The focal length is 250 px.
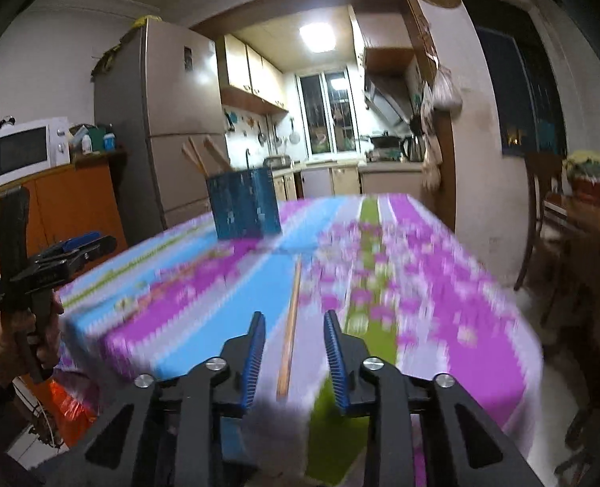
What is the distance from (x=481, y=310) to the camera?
6.52 inches

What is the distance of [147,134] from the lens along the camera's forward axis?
822 millimetres

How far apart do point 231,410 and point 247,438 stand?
0.083 m

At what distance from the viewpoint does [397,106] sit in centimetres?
182.7

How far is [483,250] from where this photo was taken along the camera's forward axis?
1243mm

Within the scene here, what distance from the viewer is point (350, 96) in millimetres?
3061

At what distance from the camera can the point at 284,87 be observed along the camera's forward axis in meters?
3.072

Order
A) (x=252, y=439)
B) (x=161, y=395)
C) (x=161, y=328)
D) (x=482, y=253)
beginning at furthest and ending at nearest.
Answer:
(x=482, y=253)
(x=161, y=328)
(x=252, y=439)
(x=161, y=395)

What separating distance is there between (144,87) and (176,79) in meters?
0.198

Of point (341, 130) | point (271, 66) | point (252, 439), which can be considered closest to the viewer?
point (252, 439)

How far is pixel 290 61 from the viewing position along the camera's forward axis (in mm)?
2649

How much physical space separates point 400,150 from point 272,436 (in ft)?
7.318

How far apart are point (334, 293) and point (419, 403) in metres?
0.181

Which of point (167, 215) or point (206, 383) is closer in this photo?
point (206, 383)

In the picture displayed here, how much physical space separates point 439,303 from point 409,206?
43.7 centimetres

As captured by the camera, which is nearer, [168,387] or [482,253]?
[168,387]

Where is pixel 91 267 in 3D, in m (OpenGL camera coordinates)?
(-0.891, -0.091, -0.764)

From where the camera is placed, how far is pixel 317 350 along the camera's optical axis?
0.547 ft

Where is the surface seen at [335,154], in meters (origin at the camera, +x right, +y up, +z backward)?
(0.532, 1.319, -3.430)

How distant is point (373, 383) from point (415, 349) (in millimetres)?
102

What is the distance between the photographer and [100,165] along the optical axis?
79.5cm

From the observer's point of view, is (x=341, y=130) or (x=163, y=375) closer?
(x=163, y=375)

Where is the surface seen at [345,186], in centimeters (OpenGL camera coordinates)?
(57.3, 71.6, -300.5)
